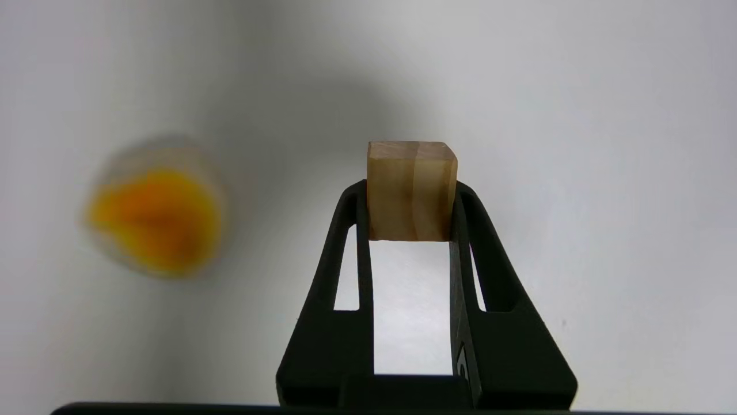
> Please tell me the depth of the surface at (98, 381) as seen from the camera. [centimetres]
20.8 cm
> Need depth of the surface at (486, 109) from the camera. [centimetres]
21.0 cm
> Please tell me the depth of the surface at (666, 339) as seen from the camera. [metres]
0.242 m
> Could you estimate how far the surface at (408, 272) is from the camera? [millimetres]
218 mm
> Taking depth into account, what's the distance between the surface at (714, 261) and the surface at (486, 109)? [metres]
0.181 m
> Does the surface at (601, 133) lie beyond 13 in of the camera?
no
